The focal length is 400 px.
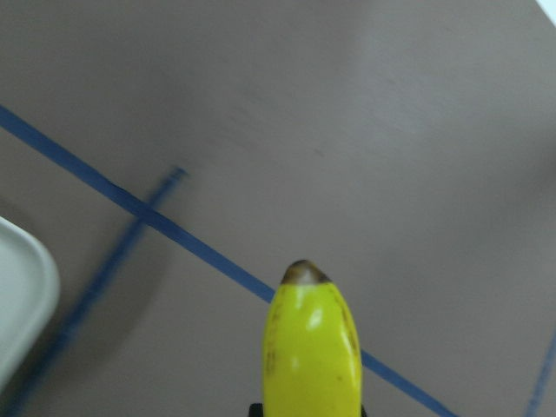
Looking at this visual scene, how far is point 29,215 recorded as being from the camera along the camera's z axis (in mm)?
233

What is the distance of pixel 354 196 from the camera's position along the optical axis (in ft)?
1.078

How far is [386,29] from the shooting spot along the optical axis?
344 millimetres

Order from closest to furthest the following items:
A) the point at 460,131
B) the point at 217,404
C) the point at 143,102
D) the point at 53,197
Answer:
the point at 53,197, the point at 143,102, the point at 217,404, the point at 460,131

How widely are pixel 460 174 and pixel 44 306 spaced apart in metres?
0.352

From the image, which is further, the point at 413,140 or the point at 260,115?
the point at 413,140

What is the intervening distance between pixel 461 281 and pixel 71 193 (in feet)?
1.103

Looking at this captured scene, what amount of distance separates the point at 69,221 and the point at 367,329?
0.779 feet

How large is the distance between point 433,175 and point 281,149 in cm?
15.3

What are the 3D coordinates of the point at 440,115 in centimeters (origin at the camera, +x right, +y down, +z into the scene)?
(14.8, -8.8, 37.0)

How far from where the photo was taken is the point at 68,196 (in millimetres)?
241

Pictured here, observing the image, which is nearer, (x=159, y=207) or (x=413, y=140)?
(x=159, y=207)

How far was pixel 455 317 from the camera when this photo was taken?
37.7 centimetres

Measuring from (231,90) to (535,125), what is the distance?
339 millimetres

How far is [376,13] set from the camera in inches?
13.35

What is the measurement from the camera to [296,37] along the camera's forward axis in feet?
1.006

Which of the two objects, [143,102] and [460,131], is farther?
[460,131]

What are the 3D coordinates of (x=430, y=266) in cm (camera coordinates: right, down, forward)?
(13.7, 5.0, 36.4)

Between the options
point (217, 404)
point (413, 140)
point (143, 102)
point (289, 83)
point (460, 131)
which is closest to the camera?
point (143, 102)

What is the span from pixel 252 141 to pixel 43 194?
137 millimetres

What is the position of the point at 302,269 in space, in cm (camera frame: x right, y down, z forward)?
(0.8, 2.0, 13.6)

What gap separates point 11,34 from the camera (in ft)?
0.750

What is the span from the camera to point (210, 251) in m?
0.278
